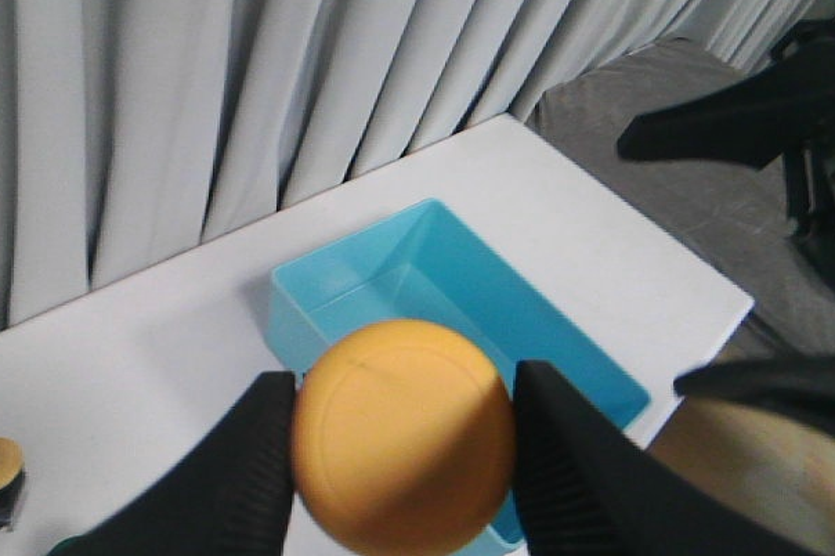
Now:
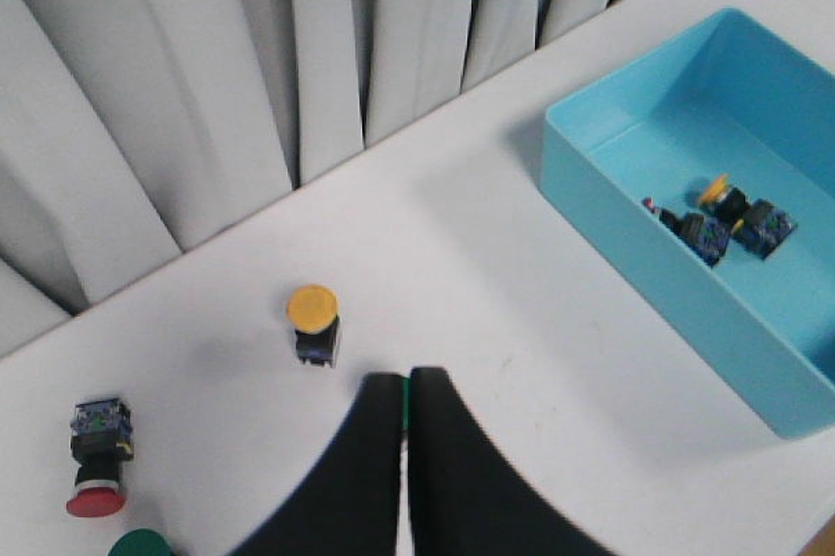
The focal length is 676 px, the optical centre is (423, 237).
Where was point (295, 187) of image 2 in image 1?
[0, 328]
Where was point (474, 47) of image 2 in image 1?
[215, 205]
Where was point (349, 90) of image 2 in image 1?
[73, 235]
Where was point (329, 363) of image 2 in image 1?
[7, 526]
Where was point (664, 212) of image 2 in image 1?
hidden
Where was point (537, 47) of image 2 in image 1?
[277, 209]
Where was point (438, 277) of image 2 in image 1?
[150, 428]
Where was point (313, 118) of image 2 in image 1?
[28, 259]
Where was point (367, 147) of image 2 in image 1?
[92, 290]
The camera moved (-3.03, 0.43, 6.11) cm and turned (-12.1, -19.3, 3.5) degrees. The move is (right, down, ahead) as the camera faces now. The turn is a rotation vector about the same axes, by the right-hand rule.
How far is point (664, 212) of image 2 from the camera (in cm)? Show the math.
Match in image 1: hidden, so can't triangulate
Depth by eye ≈ 61.9 cm
